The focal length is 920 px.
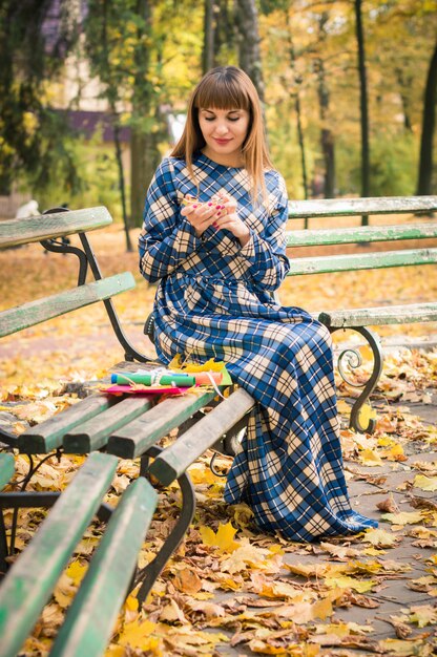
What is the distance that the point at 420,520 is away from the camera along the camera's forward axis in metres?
3.56

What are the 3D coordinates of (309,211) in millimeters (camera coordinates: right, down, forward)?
(499, -643, 5070)

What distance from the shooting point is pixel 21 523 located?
3363 mm

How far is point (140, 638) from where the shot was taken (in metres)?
2.31

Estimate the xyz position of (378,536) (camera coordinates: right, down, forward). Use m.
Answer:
(0.58, 0.76, 3.37)

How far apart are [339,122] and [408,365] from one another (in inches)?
969

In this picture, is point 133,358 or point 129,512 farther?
point 133,358

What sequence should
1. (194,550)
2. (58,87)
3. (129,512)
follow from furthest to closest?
1. (58,87)
2. (194,550)
3. (129,512)

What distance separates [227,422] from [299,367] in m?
0.63

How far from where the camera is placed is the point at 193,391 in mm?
3033

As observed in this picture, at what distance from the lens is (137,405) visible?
109 inches

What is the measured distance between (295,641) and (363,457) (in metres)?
2.00

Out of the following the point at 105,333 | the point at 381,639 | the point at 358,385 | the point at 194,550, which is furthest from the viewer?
the point at 105,333

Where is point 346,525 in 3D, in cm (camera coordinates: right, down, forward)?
(47, 72, 339)

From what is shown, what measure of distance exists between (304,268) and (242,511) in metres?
1.93

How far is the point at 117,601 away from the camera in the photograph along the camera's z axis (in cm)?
163

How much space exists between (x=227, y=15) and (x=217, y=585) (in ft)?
46.2

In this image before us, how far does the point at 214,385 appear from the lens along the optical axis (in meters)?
3.07

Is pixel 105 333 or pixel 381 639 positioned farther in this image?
pixel 105 333

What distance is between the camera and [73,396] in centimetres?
518

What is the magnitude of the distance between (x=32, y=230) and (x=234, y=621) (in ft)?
5.08

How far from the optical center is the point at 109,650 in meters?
2.28

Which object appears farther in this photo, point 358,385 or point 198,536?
point 358,385
